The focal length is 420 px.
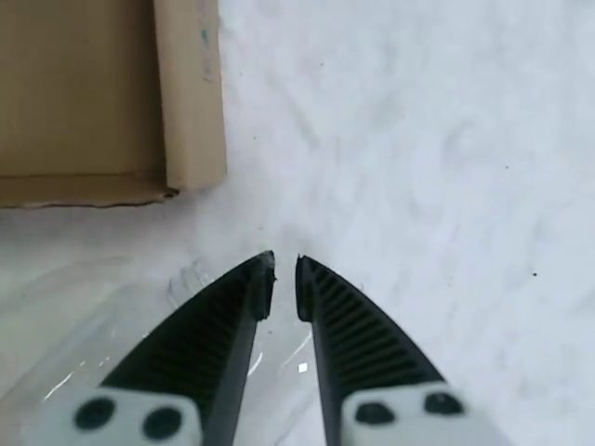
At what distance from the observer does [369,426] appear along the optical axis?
0.074 meters

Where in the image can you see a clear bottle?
[112,317]

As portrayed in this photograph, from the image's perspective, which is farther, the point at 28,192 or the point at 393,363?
the point at 28,192

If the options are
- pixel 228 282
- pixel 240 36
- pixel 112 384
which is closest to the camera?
pixel 112 384

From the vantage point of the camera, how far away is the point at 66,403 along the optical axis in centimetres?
7.5

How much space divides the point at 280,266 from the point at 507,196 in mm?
92

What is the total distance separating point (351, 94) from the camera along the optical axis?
0.513 feet

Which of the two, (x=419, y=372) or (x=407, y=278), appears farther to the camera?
(x=407, y=278)

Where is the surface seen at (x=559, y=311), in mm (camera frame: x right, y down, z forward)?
(101, 35, 168)

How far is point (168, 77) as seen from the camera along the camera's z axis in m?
0.104

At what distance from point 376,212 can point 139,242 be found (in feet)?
0.315

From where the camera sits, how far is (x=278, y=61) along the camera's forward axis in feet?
0.510

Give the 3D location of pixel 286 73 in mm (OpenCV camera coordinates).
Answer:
(-7, -56, 156)

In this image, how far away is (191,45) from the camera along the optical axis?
0.119 meters

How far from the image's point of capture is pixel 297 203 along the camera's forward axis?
165 millimetres

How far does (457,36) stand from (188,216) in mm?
121

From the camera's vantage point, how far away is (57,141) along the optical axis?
0.536 feet

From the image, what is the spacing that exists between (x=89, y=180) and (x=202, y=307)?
0.079m
